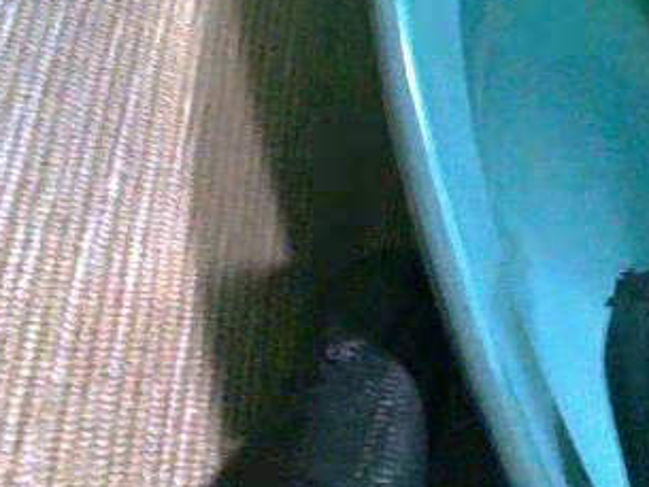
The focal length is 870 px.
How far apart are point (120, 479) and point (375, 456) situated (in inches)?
1.02

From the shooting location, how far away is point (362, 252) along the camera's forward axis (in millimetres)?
102

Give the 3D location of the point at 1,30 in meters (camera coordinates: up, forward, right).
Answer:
(0.020, 0.087, -0.030)

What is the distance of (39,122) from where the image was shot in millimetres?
87

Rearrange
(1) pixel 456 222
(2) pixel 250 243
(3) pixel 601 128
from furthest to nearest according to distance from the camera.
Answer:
1. (3) pixel 601 128
2. (2) pixel 250 243
3. (1) pixel 456 222

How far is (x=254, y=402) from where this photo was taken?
88mm

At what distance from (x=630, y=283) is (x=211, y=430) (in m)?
0.04

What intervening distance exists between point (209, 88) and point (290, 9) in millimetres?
19

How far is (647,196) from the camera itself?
0.14 meters

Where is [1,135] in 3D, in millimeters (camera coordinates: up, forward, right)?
(10, 84, -29)

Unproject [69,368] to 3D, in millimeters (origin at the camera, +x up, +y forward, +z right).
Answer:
(-11, 80, -22)

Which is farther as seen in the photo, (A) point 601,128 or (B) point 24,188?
(A) point 601,128

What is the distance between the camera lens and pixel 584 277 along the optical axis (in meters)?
0.12

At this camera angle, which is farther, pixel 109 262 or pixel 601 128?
pixel 601 128

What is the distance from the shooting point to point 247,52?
0.10 m

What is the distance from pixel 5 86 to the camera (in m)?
0.09

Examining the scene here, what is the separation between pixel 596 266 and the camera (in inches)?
4.68

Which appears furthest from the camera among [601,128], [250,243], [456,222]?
[601,128]

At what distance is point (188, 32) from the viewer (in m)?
0.10

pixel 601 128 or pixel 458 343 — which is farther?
pixel 601 128

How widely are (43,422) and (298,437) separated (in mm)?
23

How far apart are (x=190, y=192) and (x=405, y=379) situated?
0.114ft
